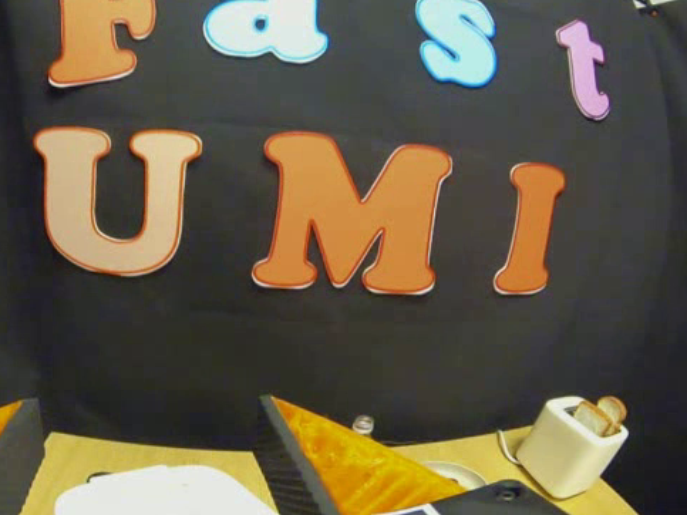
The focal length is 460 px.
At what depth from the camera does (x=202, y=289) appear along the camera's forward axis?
2.629ft

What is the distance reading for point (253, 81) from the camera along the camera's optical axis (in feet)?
2.454

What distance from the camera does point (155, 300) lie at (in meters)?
0.789

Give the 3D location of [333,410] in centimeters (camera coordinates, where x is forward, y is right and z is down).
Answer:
(90.7, 0.3, 35.4)

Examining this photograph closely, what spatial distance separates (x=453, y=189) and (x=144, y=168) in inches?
22.87

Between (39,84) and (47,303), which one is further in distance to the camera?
(47,303)

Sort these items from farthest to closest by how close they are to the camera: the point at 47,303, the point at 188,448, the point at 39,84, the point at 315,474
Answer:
the point at 188,448 → the point at 47,303 → the point at 39,84 → the point at 315,474

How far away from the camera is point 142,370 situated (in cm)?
81.5

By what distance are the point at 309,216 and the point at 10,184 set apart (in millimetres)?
596

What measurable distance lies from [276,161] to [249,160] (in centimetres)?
4.8

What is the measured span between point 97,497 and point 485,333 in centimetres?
78.3

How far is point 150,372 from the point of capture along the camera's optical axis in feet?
2.688

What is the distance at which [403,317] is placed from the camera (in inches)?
35.01

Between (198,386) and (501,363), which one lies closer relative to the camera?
(198,386)

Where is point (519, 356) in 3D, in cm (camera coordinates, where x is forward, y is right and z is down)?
(96.5, 42.2, 24.6)

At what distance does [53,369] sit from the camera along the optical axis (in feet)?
2.662

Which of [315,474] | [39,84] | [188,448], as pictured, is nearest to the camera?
[315,474]

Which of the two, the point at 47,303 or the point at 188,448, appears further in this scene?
the point at 188,448

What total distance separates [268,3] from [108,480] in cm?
92.2

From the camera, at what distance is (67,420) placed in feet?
2.777

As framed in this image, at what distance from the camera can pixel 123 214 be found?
29.28 inches

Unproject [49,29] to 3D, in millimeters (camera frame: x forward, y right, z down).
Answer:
(625, -515, -506)

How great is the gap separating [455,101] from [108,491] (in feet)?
2.983
